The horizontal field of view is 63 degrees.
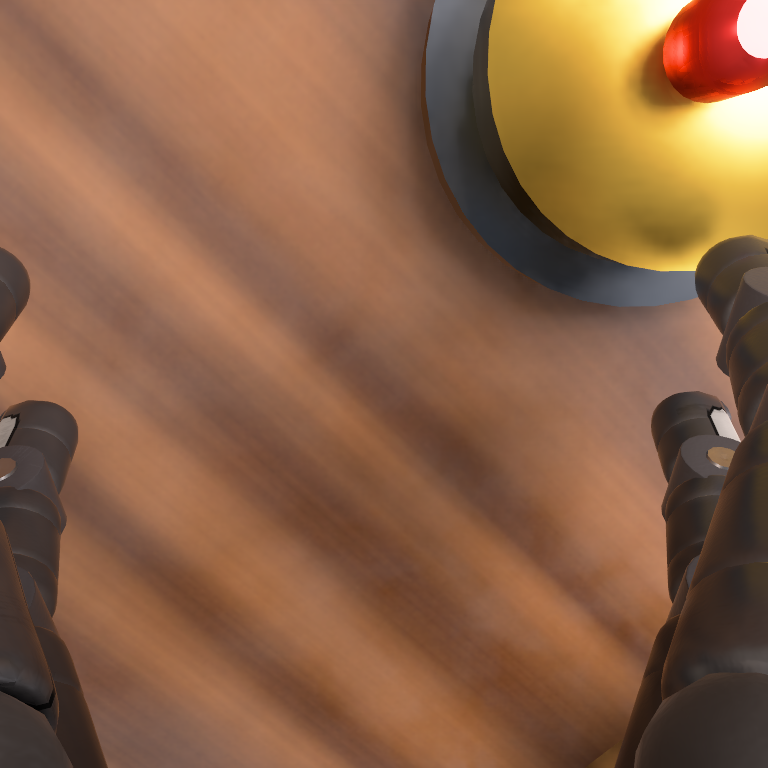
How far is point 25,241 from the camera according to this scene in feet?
0.552

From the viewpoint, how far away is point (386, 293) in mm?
174

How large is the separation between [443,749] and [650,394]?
139 mm

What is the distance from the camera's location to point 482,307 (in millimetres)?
176

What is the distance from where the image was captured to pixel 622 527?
7.69 inches

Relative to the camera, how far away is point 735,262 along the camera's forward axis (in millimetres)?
115

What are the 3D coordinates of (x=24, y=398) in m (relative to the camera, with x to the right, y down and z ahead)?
(-0.103, 0.004, 0.180)

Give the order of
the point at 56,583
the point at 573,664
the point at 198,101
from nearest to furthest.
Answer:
the point at 56,583
the point at 198,101
the point at 573,664

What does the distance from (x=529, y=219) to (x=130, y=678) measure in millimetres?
188

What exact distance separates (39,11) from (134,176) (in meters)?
0.043

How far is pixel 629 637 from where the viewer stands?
0.677 feet

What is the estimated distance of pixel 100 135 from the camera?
162mm

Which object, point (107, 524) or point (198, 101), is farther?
point (107, 524)

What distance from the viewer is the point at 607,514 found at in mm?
194

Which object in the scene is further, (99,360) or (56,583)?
(99,360)

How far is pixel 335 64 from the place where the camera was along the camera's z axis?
0.519 ft

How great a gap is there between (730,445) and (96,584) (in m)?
0.181

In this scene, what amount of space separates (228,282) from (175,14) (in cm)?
6.6

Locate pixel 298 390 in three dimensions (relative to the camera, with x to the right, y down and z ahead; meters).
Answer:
(-0.025, 0.002, 0.181)

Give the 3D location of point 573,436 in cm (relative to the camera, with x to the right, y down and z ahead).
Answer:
(5.6, 1.6, 18.7)

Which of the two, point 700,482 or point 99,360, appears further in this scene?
point 99,360

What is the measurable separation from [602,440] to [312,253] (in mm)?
100

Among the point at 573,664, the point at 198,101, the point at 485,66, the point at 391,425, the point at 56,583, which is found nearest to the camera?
the point at 56,583
